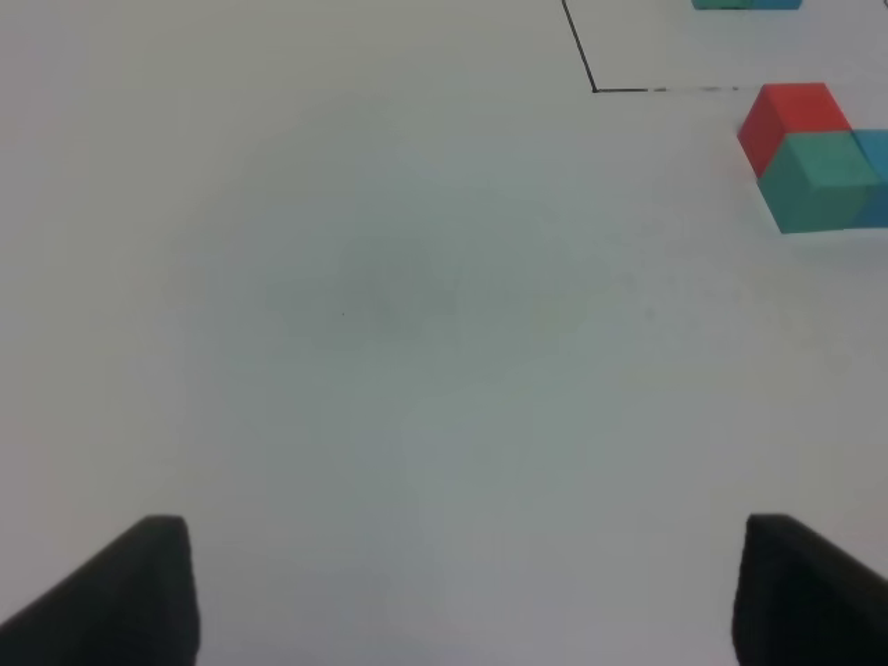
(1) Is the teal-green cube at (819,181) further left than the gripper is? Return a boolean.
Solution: false
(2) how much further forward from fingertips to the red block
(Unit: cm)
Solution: 39.5
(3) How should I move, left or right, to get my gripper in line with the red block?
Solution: right
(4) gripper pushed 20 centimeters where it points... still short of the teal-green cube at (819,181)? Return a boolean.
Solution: true
